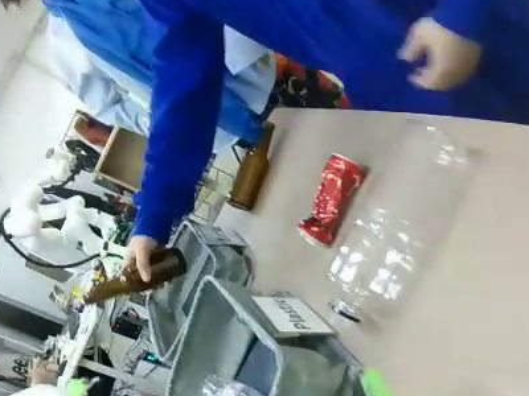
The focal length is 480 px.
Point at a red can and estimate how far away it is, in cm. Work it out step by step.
Location: (331, 198)
Edge pixels: (312, 239), (350, 162)
Size in pixels = √((350 − 312)² + (239 − 162)²) = 86 px
True size ≈ 11.7 cm
Distance = focal length × true size / size in pixels = 480 × 11.7 / 86 = 65.3 cm
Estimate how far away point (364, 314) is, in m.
0.528
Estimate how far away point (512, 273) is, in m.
0.362
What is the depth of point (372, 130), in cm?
65.7
